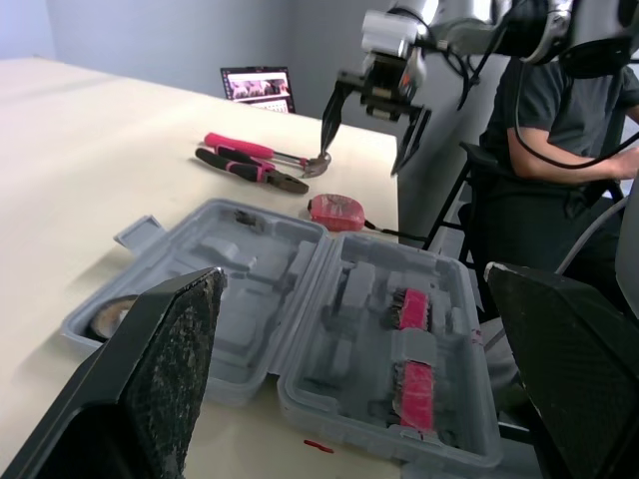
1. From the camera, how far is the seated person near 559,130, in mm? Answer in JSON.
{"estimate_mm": 968}
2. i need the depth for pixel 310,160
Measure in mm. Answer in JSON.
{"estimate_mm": 512}
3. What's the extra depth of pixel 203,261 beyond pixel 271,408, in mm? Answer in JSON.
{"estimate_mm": 84}
